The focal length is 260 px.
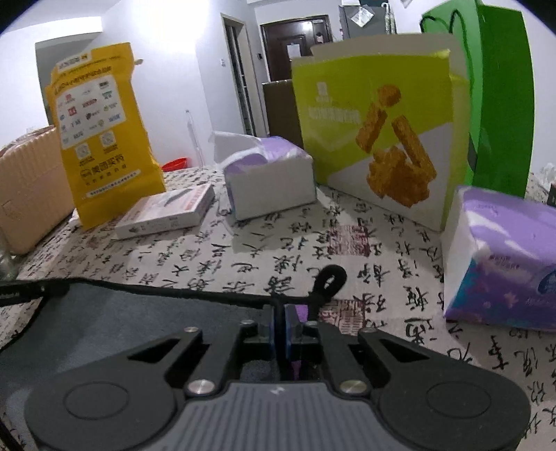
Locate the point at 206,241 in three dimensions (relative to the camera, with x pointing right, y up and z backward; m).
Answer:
(-0.080, 0.009, -0.274)

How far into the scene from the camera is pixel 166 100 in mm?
2256

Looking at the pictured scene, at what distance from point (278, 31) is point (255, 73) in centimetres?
104.6

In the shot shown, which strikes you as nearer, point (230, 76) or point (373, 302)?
point (373, 302)

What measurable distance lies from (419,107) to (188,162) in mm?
2889

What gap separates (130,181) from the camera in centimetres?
38.0

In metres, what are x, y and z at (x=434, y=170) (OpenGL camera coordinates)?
(0.139, 0.071, -0.193)

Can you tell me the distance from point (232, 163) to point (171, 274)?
133 mm

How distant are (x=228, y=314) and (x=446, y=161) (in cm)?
21.7

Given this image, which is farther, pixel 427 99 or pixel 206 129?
pixel 206 129

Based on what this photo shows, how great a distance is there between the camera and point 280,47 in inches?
134.91

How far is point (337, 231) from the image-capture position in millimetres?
250

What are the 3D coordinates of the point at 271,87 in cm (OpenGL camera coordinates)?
(-3.4, 64.5, -88.3)

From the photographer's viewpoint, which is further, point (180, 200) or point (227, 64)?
point (227, 64)

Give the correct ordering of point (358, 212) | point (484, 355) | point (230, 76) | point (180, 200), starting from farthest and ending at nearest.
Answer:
point (230, 76) → point (180, 200) → point (358, 212) → point (484, 355)

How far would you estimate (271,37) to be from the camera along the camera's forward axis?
3.330 m

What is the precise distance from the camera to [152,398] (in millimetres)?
47

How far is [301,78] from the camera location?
26.2 cm

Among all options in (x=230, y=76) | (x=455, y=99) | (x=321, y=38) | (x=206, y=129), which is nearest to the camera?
(x=455, y=99)

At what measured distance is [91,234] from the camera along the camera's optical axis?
36.2cm

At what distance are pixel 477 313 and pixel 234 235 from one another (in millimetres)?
239

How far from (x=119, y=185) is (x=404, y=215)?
428 mm

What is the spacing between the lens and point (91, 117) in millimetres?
278
